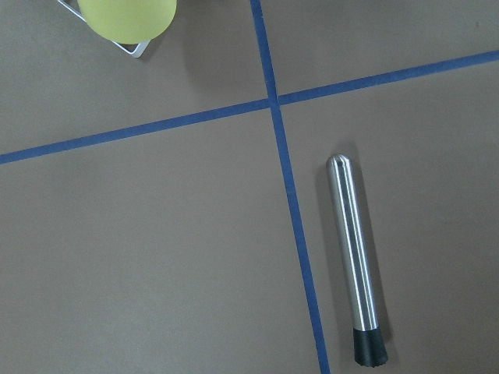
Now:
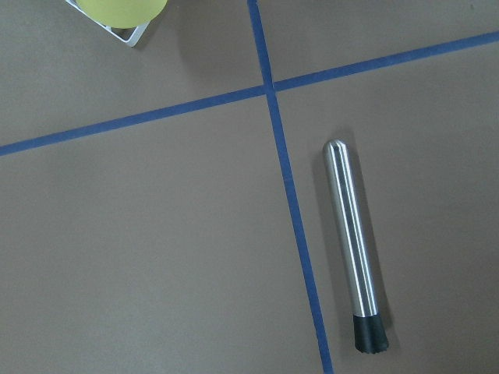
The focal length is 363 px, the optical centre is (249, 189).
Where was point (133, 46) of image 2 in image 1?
[138, 57]
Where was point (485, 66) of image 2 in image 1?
[489, 83]
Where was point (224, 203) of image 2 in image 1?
[226, 215]
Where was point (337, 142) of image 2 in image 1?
[341, 157]
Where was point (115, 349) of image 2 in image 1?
[117, 357]
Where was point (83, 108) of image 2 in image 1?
[88, 118]
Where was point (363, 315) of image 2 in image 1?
[363, 329]
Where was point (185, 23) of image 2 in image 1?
[190, 35]
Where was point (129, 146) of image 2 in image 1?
[133, 156]
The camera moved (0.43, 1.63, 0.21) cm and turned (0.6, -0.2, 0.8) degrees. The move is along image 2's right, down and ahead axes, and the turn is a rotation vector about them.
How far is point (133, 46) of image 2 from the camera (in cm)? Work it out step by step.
In image 1: (138, 57)
Lens distortion: small
Corrected for the turn = (138, 57) rotated by (-0.6, 0.2, -0.8) degrees = (138, 63)
Parallax in y = 63 - 46 = 17 px
Pixels from centre = 63 - 189 = -126 px
Depth = (focal length × move down - pixels from centre × move ahead) / parallax = (363 × 1.63 - (-126) × 0.21) / 17 = (591.69 - (-26.46)) / 17 = 618.15 / 17 = 36.4 cm
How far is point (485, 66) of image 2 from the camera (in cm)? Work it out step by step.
In image 1: (489, 83)
Lens distortion: small
Corrected for the turn = (489, 83) rotated by (-0.6, 0.2, -0.8) degrees = (489, 84)
Parallax in y = 84 - 66 = 18 px
Pixels from centre = 84 - 189 = -105 px
Depth = (focal length × move down - pixels from centre × move ahead) / parallax = (363 × 1.63 - (-105) × 0.21) / 18 = (591.69 - (-22.05)) / 18 = 613.74 / 18 = 34.1 cm
